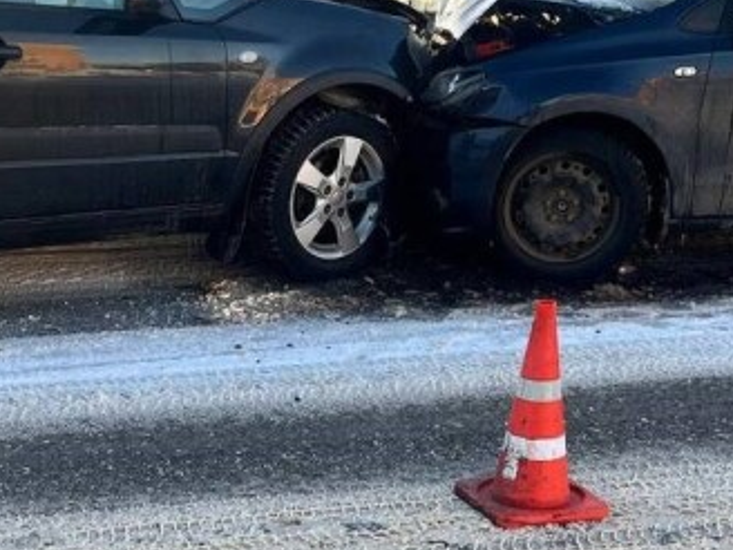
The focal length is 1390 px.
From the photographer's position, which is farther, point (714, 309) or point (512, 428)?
point (714, 309)

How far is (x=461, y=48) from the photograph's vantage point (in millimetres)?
5942

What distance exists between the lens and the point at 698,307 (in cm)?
578

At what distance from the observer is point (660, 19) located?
5.88m

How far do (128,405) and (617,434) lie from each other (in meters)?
1.53

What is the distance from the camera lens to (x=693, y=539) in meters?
3.75

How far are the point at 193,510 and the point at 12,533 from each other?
1.63ft

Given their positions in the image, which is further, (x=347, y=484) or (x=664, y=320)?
(x=664, y=320)

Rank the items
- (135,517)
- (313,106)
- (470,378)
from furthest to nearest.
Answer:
(313,106), (470,378), (135,517)

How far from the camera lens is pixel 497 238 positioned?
232 inches

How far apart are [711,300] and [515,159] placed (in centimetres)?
97

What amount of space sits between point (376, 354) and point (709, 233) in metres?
2.02

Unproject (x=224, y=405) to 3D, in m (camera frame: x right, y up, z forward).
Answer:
(-0.46, -0.42, 4.47)

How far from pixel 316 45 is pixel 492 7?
901 millimetres

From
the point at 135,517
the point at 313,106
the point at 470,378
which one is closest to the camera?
the point at 135,517

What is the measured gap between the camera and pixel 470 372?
4.90 m

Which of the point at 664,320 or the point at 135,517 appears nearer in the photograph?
the point at 135,517

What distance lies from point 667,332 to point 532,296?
626 millimetres

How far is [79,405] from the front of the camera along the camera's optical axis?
4.40 meters

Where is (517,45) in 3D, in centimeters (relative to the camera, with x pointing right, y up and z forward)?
(60, 94, 585)

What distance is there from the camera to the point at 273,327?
529 cm

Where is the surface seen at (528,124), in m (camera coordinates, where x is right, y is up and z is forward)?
(0.63, 0.61, 5.75)

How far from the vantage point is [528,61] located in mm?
5765
